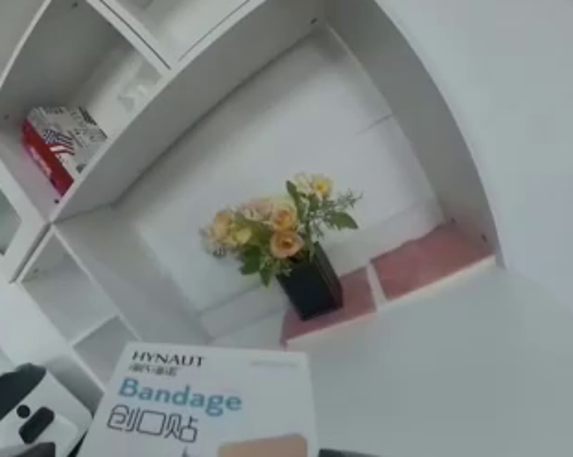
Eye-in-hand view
Along the camera's viewing axis, point [155, 264] is 72 cm out.
From the lens, point [35, 96] is about 52 cm away.
The 3D distance between point [76, 172] and point [155, 264] comes to 33 cm.
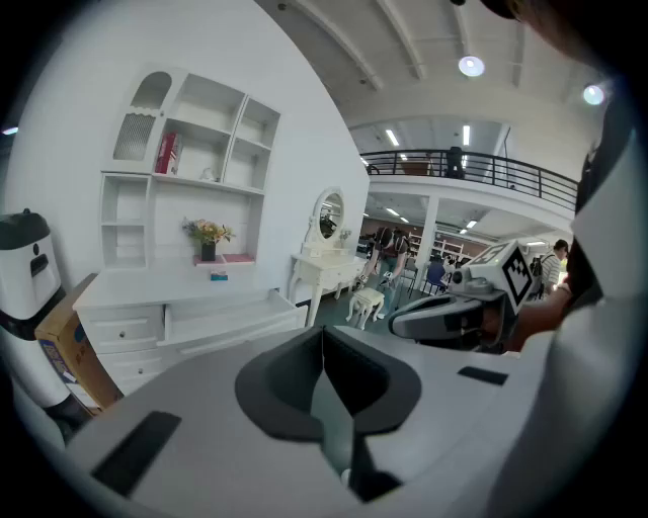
Along the camera's viewing axis, the drawer located at [226, 314] is 65 cm out.
From the lens, point [396, 154] is about 381 cm away.
The 3D distance between the drawer located at [226, 314] and point [396, 154] comes to 531 cm.
